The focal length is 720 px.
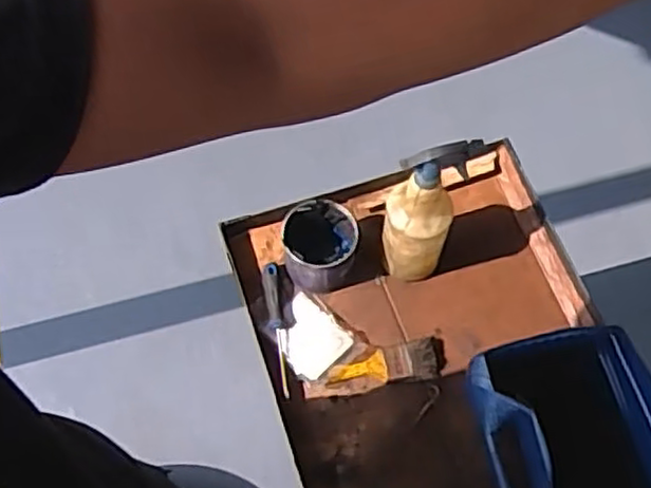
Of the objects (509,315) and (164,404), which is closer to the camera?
(509,315)

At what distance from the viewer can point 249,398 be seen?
5.749ft

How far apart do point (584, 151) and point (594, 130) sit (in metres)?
0.068

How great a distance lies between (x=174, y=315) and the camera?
1820 millimetres

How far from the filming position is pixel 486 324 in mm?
1004

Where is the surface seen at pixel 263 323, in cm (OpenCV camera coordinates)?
(-8.5, 10.9, 98.5)

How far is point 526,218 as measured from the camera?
1060 mm

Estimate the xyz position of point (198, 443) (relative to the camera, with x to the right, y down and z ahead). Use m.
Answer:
(-0.307, 0.480, 1.732)

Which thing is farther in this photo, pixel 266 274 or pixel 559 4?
pixel 266 274

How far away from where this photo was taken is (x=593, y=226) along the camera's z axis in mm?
1920

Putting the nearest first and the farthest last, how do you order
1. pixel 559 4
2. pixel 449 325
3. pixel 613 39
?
pixel 559 4
pixel 449 325
pixel 613 39

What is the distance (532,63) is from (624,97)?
282mm

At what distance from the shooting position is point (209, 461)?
1.714 metres

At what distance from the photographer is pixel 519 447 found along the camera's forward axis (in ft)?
2.845

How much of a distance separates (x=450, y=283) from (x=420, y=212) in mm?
189

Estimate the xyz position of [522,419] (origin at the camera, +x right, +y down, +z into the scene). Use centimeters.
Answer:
(23.5, 21.0, 86.1)

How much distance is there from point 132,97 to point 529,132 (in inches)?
82.04

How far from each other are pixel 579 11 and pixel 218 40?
0.132 meters

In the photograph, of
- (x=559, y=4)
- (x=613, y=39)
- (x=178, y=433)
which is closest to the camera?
(x=559, y=4)

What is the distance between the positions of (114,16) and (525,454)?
761 millimetres

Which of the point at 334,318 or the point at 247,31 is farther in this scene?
the point at 334,318

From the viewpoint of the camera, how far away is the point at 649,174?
1.973 metres

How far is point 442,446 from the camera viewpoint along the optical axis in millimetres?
933
